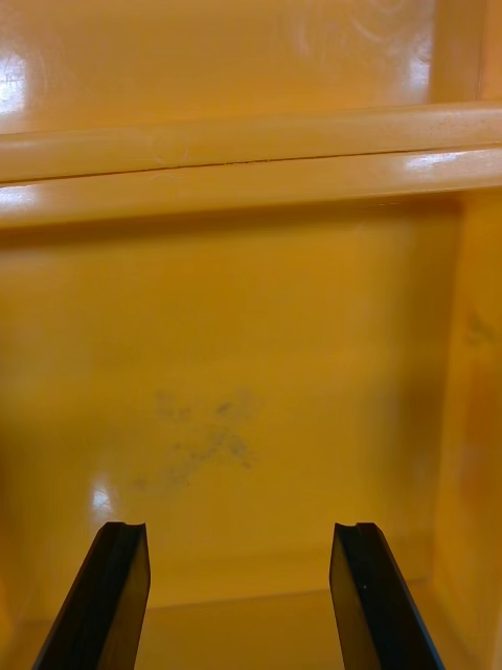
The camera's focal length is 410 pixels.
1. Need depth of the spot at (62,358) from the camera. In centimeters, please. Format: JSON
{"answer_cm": 23.2}
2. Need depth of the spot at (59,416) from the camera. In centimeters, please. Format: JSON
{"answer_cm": 24.2}
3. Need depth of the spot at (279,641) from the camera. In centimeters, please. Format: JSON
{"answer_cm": 27.0}
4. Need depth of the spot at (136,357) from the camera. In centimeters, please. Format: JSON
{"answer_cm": 23.4}
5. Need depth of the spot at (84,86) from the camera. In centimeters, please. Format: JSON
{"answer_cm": 19.1}
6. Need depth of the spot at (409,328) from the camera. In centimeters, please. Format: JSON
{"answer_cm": 24.0}
